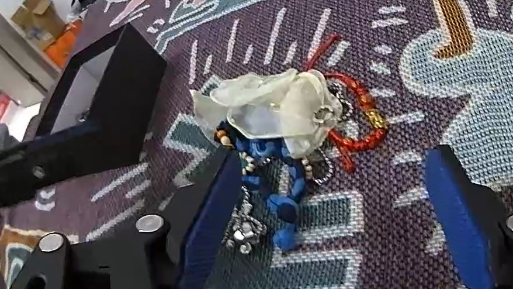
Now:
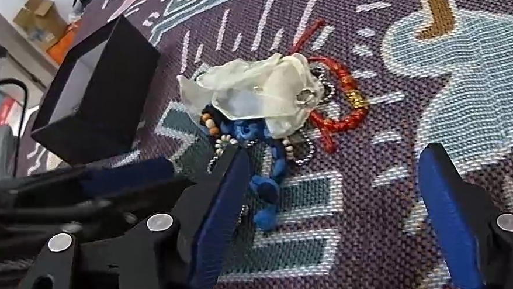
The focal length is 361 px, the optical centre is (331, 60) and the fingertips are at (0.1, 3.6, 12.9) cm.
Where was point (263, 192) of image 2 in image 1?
[282, 213]
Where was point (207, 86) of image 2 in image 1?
[222, 102]
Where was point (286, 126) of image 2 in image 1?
[305, 146]
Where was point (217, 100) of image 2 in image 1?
[232, 117]
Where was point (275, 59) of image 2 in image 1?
[291, 75]
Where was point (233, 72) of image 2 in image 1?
[247, 88]
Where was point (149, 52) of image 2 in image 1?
[155, 61]
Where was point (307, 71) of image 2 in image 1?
[324, 89]
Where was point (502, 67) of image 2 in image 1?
out of view
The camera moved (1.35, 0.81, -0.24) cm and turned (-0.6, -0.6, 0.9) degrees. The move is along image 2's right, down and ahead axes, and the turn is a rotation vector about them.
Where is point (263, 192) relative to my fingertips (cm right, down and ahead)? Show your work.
Same point in image 1: (282, 213)
Lens distortion: too large to triangulate
Depth ≈ 17.6 cm
Right of the camera ≈ -3.6 cm
Down from the camera ≈ 6.8 cm
Offset = (right, down, depth) - fingertips = (-3.6, 6.8, 17.6) - (0.1, 3.6, 12.9) = (-3.7, 3.2, 4.7) cm
Between the fingers? no
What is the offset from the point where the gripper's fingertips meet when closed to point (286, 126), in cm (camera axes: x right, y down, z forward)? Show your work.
Same point in image 1: (305, 146)
Lens distortion: small
Corrected for the turn = (305, 146) rotated by (0.6, 0.6, -0.9) degrees = (310, 142)
Disparity in x = 310 - 286 = 24 px
Pixels from centre = 310 - 331 = -21 px
Depth = (focal length * move right - pixels from centre * move ahead) / disparity = (361 * 1.35 - (-21) * (-0.24)) / 24 = (487.35 - 5.04) / 24 = 482.31 / 24 = 20.1 cm
Right of the camera = (x - centre x) * depth / focal length = (286 - 331) * 20.1 / 361 = -2.5 cm
Down from the camera = (y - centre y) * depth / focal length = (126 - 60) * 20.1 / 361 = 3.7 cm
Offset = (right, down, depth) - fingertips = (-2.5, 3.7, 20.1) - (0.1, 3.6, 12.9) = (-2.6, 0.1, 7.2) cm
Between the fingers? no
